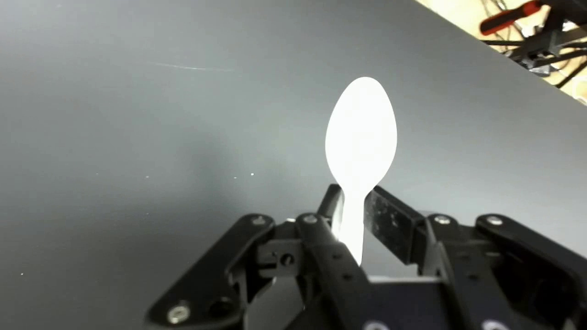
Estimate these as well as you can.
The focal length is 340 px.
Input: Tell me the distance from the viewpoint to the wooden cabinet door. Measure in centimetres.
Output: This photo doesn't show any wooden cabinet door.
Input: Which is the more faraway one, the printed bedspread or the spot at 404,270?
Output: This photo doesn't show any printed bedspread.
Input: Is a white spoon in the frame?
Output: Yep
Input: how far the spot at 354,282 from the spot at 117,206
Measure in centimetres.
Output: 23.8 cm
